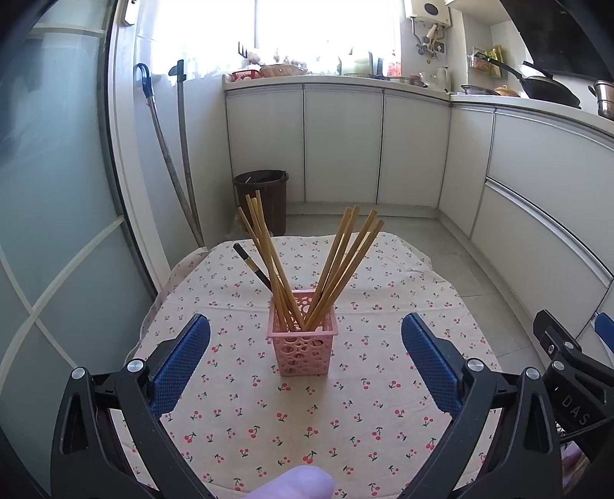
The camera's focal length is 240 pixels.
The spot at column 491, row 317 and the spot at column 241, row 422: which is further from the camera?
the spot at column 491, row 317
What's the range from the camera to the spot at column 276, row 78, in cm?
approximately 92.3 cm
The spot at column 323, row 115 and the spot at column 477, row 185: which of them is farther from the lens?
the spot at column 323, row 115
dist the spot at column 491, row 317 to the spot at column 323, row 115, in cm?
approximately 115.6 cm
